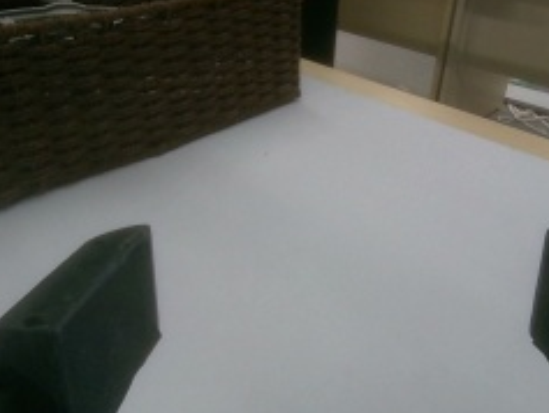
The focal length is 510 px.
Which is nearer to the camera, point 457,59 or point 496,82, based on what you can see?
point 457,59

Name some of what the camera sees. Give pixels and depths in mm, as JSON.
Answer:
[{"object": "basket", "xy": [96, 68], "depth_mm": 375}]

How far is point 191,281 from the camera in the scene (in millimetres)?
304

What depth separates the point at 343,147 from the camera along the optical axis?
456 mm

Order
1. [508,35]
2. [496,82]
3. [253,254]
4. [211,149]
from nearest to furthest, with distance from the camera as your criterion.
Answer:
1. [253,254]
2. [211,149]
3. [508,35]
4. [496,82]

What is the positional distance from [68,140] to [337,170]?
208 mm

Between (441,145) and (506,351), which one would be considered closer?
(506,351)

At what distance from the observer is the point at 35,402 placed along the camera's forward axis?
6.7 cm

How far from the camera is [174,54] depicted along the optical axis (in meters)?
0.42

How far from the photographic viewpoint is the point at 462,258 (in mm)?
322

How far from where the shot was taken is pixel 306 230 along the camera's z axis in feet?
1.14

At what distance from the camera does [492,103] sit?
2064 mm

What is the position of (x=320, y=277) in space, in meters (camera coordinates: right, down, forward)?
(0.029, 0.043, 0.308)

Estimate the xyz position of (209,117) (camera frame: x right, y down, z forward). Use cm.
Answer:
(-5.8, -8.1, 46.4)

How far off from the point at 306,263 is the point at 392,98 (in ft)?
1.10

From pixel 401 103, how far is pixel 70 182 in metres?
0.37

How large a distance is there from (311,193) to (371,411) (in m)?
0.19

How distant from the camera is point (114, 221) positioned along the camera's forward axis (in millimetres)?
358
